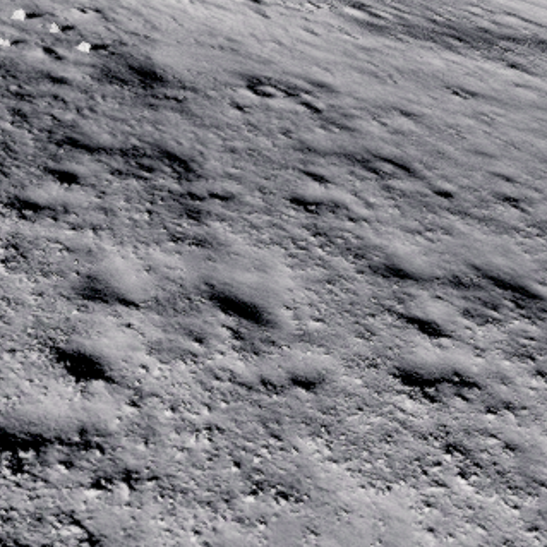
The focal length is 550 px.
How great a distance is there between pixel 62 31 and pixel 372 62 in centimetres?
824

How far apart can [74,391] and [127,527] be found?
162 cm

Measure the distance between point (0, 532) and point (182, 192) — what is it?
5.84 m

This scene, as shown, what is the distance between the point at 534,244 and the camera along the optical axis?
917 cm

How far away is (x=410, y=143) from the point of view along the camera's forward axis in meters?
12.2

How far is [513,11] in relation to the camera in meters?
28.0

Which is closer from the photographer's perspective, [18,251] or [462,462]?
[462,462]

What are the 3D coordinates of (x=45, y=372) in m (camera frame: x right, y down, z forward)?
(-2.25, 1.03, 5.60)

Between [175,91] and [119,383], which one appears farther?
[175,91]

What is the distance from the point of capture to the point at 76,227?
7.83 metres

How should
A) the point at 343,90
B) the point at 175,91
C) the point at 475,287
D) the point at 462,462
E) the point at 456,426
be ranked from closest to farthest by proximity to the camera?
the point at 462,462 → the point at 456,426 → the point at 475,287 → the point at 175,91 → the point at 343,90

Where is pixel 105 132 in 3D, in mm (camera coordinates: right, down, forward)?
(-2878, -2350, 10408)

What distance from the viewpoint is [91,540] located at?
4172mm

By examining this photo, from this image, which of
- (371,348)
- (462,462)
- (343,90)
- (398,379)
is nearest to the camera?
(462,462)

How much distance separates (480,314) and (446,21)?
19.5 meters

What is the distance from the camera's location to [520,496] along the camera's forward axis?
4892mm

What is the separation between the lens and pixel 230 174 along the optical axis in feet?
32.1

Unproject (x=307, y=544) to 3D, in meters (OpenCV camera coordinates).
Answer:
(0.29, 2.28, 4.30)

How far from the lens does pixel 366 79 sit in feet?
50.7

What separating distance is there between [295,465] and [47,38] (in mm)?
12756

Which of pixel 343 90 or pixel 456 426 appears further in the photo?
pixel 343 90

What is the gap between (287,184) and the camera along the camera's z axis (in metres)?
9.75

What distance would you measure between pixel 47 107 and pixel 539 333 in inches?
367
